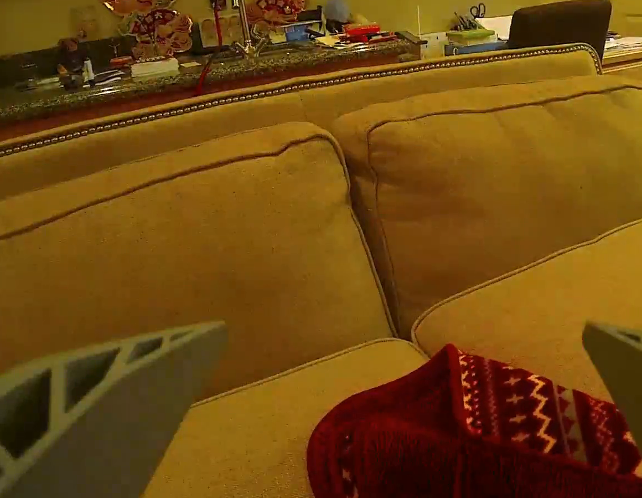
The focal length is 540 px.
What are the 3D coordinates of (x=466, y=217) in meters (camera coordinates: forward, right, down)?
(0.754, 0.207, -0.040)

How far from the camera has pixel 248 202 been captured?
2.239ft

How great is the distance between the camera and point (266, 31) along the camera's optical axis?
211.3cm

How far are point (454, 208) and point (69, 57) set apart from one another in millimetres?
1703

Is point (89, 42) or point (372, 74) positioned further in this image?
point (89, 42)

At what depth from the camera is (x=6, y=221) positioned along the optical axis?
65.4cm

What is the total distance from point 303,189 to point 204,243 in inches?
5.63

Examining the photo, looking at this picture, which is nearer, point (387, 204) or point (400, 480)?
point (400, 480)

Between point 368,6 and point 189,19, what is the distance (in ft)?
2.47

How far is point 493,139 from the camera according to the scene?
0.78 m

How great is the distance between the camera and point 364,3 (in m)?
2.19

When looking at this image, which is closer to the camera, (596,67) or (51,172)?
(51,172)

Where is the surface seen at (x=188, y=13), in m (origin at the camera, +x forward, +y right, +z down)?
(2.033, -0.530, -0.897)

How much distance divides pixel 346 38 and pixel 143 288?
1400 millimetres

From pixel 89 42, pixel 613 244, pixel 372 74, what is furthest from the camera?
pixel 89 42

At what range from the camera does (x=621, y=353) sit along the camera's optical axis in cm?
9.2

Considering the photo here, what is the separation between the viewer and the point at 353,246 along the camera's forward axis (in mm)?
744

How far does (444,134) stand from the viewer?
76.7 centimetres

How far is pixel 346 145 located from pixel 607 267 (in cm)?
40.4

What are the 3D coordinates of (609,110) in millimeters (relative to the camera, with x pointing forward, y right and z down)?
(837, 491, -230)

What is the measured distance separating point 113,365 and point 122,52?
2155 mm

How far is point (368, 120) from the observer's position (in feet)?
2.56

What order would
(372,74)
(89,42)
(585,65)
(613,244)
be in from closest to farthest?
(613,244) < (372,74) < (585,65) < (89,42)
